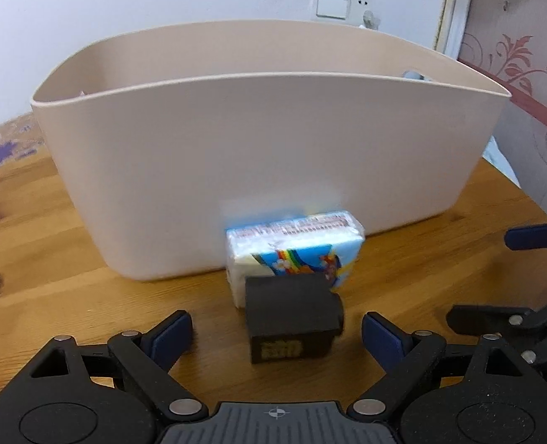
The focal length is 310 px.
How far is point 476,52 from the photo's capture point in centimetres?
58.8

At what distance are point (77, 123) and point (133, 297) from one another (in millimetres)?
112

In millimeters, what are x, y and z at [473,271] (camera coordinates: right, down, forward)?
(149, 35, 197)

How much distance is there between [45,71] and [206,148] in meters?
0.513

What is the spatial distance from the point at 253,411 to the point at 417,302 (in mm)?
153

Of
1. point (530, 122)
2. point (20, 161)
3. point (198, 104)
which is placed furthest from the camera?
point (530, 122)

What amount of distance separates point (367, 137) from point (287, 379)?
12.0 cm

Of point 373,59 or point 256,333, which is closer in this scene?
point 256,333

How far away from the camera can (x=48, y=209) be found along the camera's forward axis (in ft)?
0.727

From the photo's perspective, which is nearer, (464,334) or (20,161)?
(464,334)

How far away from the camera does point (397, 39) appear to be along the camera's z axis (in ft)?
0.880

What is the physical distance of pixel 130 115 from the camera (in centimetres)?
9.3

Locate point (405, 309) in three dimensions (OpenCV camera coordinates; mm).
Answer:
(80, 52, 172)

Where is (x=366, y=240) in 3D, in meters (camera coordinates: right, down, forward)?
(0.065, 0.012, 0.213)

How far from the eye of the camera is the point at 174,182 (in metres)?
0.119

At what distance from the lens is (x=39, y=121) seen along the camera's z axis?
3.62 inches

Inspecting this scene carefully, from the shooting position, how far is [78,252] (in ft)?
0.622

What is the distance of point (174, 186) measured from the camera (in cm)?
12.0

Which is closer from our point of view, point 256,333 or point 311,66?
point 256,333

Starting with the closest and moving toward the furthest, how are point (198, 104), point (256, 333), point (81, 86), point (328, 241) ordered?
point (198, 104), point (256, 333), point (328, 241), point (81, 86)

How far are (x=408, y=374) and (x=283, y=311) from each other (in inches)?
2.68

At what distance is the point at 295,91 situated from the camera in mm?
104

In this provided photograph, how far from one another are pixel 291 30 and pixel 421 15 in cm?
58.0
